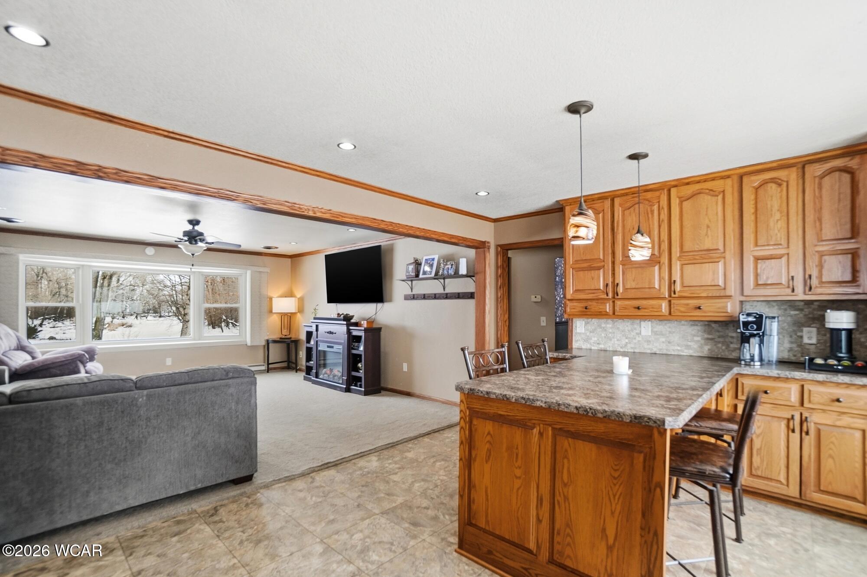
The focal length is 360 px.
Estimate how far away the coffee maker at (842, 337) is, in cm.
253.0
